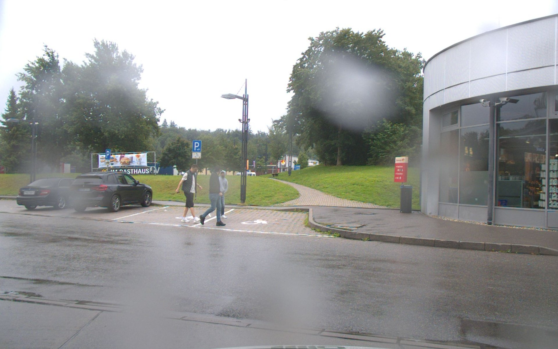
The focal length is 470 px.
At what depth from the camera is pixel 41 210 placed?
21903mm

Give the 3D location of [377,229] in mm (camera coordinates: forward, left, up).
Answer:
(11948, -2385, -1411)

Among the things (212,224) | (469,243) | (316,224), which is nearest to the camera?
(469,243)

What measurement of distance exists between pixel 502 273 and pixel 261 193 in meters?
18.6

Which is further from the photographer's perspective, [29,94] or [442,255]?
[29,94]

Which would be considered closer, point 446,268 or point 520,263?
point 446,268

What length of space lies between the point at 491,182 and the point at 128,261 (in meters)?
10.5

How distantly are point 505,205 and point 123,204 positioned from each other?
15201mm

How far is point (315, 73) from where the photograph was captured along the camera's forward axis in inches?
1956

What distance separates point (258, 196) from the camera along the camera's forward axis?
25.1 metres

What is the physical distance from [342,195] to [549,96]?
13.6 m

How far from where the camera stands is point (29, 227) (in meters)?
20.9

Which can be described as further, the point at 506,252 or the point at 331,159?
the point at 331,159

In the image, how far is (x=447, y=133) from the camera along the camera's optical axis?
55.5 ft

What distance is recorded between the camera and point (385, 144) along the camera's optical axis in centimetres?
4104

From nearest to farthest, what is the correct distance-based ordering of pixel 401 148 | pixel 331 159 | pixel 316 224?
1. pixel 316 224
2. pixel 401 148
3. pixel 331 159

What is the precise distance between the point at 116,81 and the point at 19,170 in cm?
1280

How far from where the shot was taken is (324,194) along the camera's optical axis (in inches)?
1024

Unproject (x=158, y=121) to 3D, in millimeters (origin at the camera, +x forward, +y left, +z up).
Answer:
(54693, 14578, 5608)

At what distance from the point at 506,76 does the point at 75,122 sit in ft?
150

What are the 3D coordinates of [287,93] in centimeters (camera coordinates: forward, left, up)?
(4605, -41, 733)

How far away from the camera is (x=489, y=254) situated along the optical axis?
30.6ft

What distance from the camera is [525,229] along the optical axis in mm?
12147
